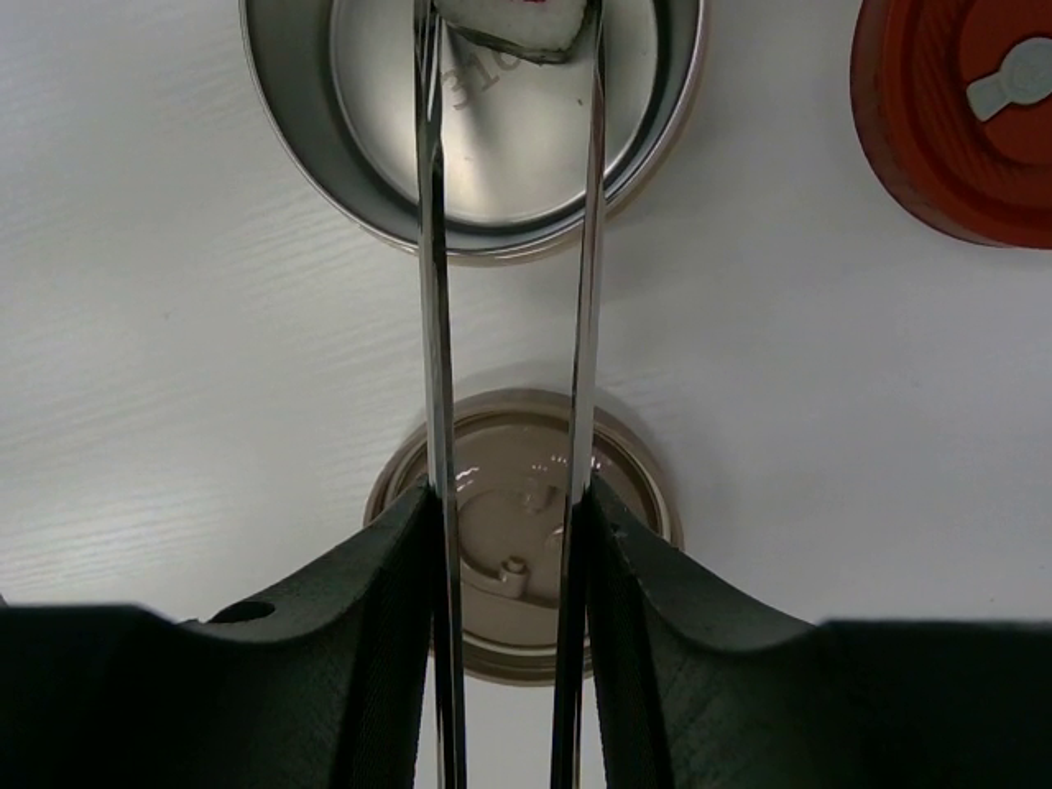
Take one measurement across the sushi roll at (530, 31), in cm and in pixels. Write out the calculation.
Real size ~ 3.3 cm
Edges: (457, 31), (581, 31)
Size in pixels = 581 - 457 = 124 px
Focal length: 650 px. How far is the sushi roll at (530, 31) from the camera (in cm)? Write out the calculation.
Depth = focal length * real size / size in pixels = 650 * 3.3 / 124 = 17.3 cm
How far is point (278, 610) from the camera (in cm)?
7.6
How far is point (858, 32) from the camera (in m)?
0.186
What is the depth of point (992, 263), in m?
0.204
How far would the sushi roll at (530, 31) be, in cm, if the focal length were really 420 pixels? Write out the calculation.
Depth = focal length * real size / size in pixels = 420 * 3.3 / 124 = 11.2 cm
